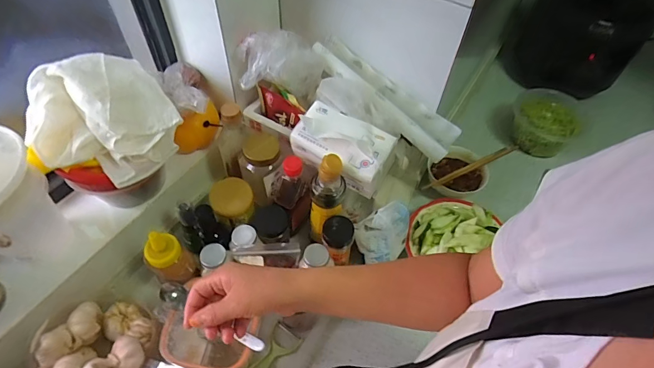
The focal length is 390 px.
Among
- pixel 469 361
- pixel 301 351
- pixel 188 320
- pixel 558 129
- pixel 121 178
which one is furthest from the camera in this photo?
pixel 558 129

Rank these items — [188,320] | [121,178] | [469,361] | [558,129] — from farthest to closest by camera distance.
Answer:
[558,129], [121,178], [188,320], [469,361]

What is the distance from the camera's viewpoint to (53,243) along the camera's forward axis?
2.041ft

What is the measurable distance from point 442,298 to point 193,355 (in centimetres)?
37.2

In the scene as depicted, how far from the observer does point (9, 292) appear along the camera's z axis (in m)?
0.584

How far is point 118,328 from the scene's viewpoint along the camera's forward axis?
0.618m

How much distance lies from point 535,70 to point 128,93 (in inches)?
41.48

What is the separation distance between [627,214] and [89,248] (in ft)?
2.384

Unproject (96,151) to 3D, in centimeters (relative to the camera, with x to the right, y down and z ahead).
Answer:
(-35.9, -5.0, 59.4)

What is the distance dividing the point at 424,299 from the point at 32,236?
0.600 meters

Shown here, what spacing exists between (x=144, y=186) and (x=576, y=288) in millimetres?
649

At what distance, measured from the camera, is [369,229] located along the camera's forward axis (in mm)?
680

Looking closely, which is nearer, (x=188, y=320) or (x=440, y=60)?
(x=188, y=320)

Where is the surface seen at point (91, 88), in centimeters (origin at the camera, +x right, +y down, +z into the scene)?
(-35.0, -14.2, 56.8)

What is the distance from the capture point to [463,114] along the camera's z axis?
3.280 feet

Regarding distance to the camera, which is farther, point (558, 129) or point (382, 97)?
point (558, 129)

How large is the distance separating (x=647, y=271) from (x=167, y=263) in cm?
58.0

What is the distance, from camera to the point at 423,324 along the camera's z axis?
1.399 ft

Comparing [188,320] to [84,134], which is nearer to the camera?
[188,320]

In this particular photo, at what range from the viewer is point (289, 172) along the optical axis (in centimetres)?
65.6

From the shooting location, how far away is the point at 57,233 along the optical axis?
24.77 inches

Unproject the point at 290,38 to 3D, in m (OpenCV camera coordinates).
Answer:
(-0.062, -0.249, 0.661)

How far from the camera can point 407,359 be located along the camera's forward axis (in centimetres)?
64.6
